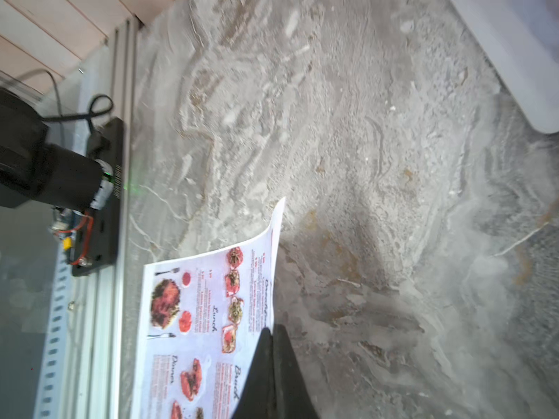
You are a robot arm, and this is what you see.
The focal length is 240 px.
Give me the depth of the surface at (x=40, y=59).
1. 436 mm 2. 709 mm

1.

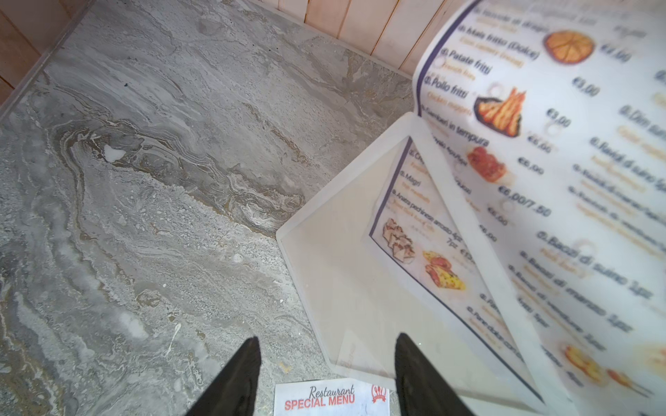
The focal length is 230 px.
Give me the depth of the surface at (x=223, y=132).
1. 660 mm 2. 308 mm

2.

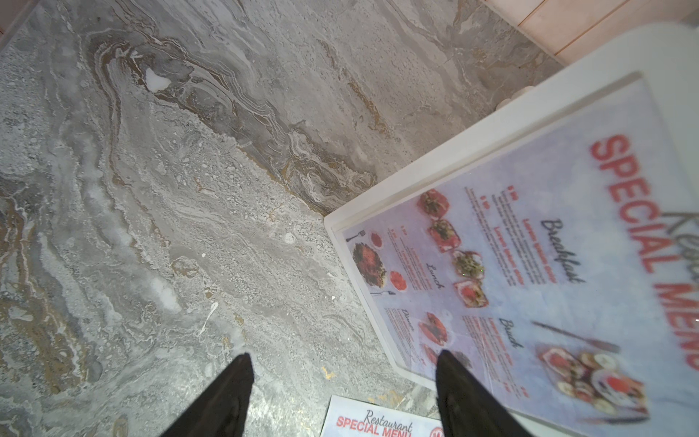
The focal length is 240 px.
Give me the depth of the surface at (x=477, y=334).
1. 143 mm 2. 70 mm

1.

